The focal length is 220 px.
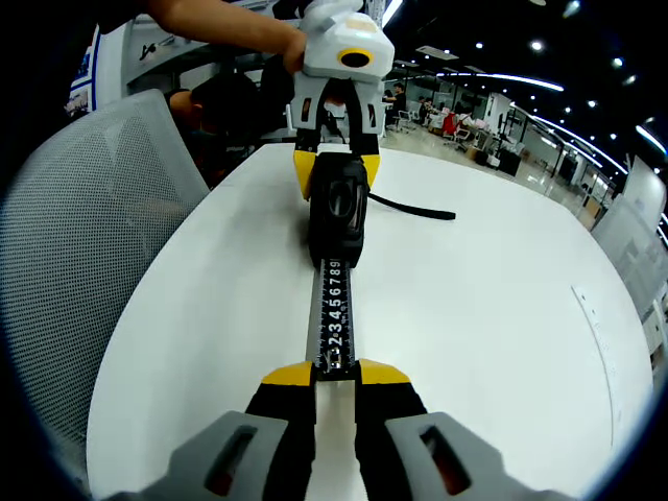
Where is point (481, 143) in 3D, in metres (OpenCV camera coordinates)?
(3.016, -2.407, 3.466)

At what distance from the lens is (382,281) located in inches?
7.46

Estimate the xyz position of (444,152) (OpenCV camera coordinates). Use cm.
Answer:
(196.7, -195.1, 343.7)

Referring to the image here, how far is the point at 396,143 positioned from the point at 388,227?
381.5 cm

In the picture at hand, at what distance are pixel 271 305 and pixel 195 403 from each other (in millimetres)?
97

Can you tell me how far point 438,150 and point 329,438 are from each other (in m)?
4.41

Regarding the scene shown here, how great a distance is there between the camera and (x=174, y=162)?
230mm

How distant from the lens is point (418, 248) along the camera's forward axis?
0.23 meters

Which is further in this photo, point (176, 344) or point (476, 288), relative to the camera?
point (476, 288)

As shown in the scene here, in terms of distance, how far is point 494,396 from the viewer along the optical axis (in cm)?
11.1

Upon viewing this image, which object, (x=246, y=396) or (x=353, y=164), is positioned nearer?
(x=246, y=396)

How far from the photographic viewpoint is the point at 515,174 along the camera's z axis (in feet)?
10.85

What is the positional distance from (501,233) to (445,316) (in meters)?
0.21

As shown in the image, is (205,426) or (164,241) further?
(164,241)

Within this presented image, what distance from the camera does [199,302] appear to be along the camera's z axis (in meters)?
0.16

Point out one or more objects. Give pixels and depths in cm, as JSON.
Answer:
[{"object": "black strap", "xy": [411, 209], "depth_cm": 27.5}]

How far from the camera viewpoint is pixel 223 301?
0.16 meters

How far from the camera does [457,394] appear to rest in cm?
11.7
